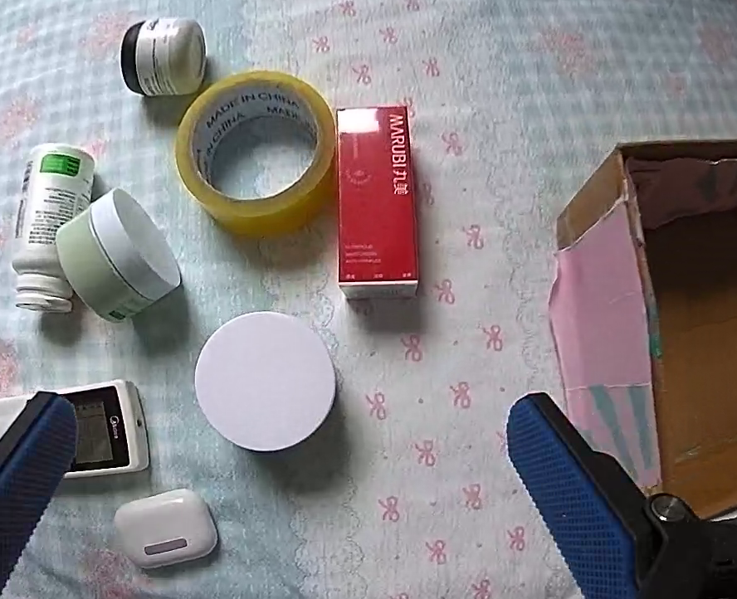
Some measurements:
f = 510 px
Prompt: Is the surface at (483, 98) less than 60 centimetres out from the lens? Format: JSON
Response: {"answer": true}

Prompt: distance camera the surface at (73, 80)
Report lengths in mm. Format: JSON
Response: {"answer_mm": 313}

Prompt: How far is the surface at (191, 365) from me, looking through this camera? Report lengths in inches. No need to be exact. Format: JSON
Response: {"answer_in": 11}

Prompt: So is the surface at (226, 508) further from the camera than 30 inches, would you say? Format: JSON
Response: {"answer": false}

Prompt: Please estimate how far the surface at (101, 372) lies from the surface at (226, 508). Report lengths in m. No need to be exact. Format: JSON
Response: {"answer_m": 0.11}

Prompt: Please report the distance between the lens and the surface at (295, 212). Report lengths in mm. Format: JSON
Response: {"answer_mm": 276}

